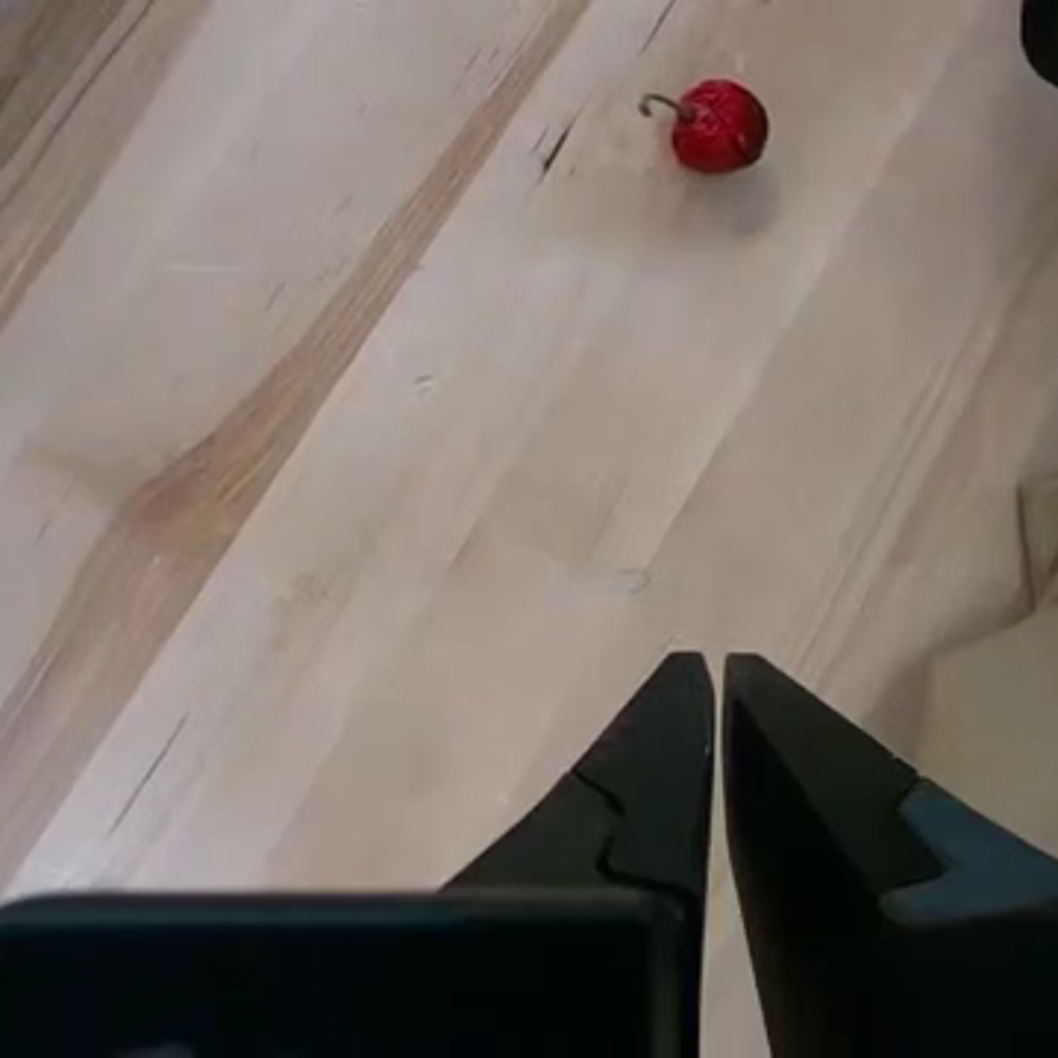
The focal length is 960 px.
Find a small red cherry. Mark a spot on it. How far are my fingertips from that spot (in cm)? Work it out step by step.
Where the fingertips would meet: pixel (732, 704), depth ≈ 11.0 cm
Small red cherry: pixel (718, 133), depth ≈ 22.6 cm
Forward = object depth - fingertip depth = 22.6 - 11.0 = 11.6 cm
Right of the fingertips ≈ 0.8 cm
Down from the fingertips ≈ -11.5 cm
Total distance = √(forward² + right² + down²) = √(11.6² + 0.8² + (-11.5)²) = 16.4 cm
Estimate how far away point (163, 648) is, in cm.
20.1
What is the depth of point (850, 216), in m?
0.259
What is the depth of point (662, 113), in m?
0.234
